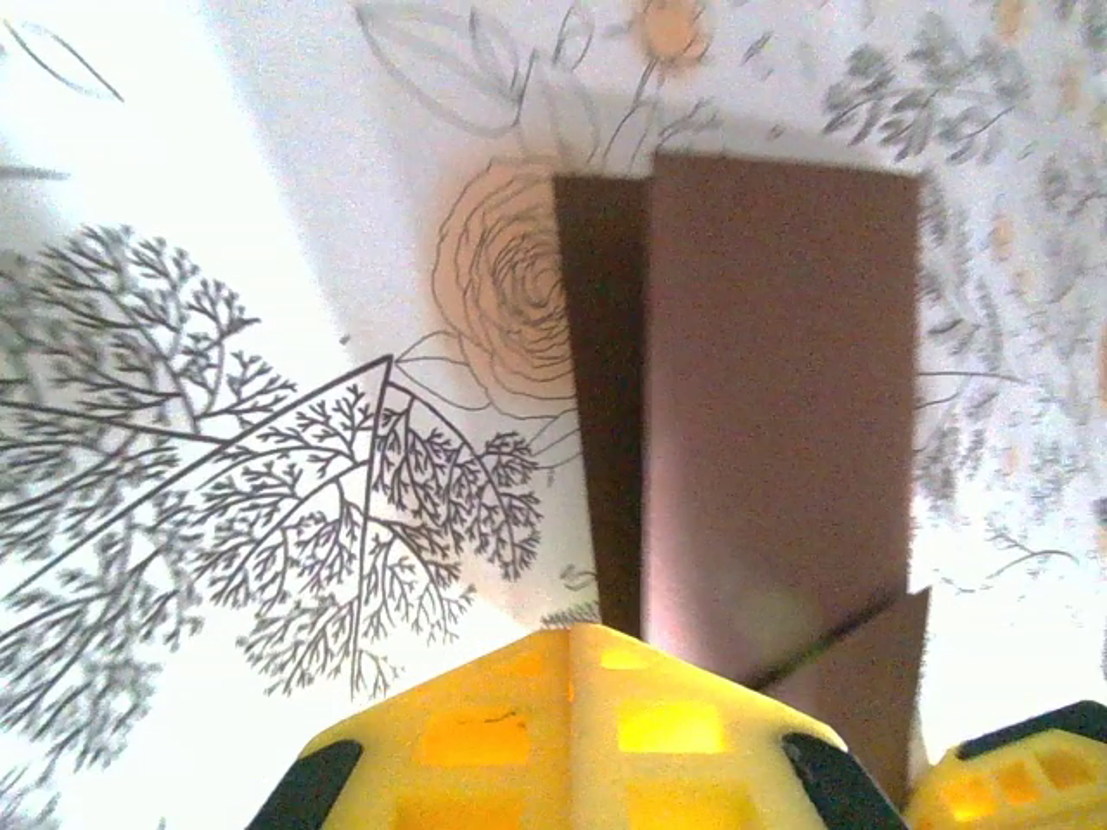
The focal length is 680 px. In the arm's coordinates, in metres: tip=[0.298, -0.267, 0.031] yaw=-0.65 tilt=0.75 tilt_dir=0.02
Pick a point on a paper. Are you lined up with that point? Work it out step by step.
Paper: at (779, 417)
Where the gripper would land, going straight down: (511, 631)
Gap right in the picture ≈ 0.049 m
Gap up in the picture ≈ 0.033 m
Picture right, in the arm's axes = (cos(yaw), sin(yaw)) = (cos(-0.65), sin(-0.65)) = (0.796, -0.605)
Picture up, in the arm's axes = (-sin(yaw), cos(yaw)) = (0.605, 0.796)
Move = gap right × picture right + gap up × picture up = 0.049 × (0.796, -0.605) + 0.033 × (0.605, 0.796) = (0.059, -0.003) m
New position = tip + move = (0.298, -0.267) + (0.059, -0.003) = (0.357, -0.270) m
Distance to move = √(0.059² + (-0.003)²) = 0.059 m
Lined up (within 0.02 m)? 0.059 ≥ 0.02, so no
